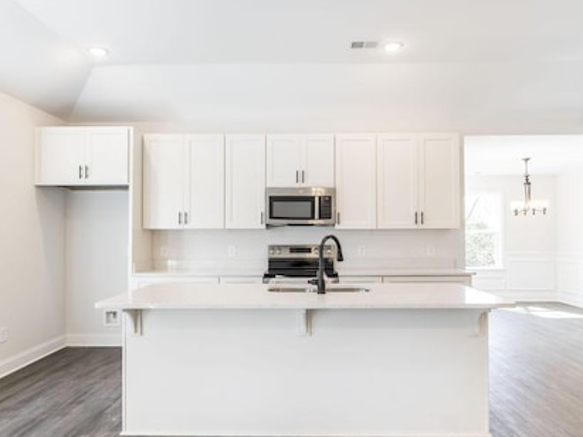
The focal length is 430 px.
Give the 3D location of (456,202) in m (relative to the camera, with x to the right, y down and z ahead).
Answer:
(1.80, -0.17, 4.66)

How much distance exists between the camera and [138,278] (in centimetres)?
442

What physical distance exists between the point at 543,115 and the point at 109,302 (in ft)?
16.4

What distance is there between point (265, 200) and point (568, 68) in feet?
10.9

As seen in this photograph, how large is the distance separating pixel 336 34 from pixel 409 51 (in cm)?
78

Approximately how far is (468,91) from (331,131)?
154 cm

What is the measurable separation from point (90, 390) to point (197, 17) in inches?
121

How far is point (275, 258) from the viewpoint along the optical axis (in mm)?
4906

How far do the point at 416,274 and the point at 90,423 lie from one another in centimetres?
319

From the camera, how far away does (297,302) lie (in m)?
2.44

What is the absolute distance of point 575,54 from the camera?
13.0ft

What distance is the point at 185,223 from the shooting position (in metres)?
4.67

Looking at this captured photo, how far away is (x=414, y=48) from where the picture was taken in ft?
12.5

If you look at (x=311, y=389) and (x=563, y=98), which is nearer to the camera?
(x=311, y=389)

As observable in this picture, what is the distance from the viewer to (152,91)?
4645 mm

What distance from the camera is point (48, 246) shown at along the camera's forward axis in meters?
4.66

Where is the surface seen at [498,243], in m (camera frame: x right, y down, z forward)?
(3.91, 0.47, 8.03)

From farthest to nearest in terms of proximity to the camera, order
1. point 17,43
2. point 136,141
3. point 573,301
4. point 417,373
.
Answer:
point 573,301
point 136,141
point 17,43
point 417,373

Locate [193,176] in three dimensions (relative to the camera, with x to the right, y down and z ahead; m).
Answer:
(-1.06, -0.45, 4.67)

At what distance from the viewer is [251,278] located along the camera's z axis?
14.8 ft

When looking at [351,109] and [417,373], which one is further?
[351,109]

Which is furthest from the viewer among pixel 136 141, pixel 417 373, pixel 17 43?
pixel 136 141

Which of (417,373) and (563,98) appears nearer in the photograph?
(417,373)
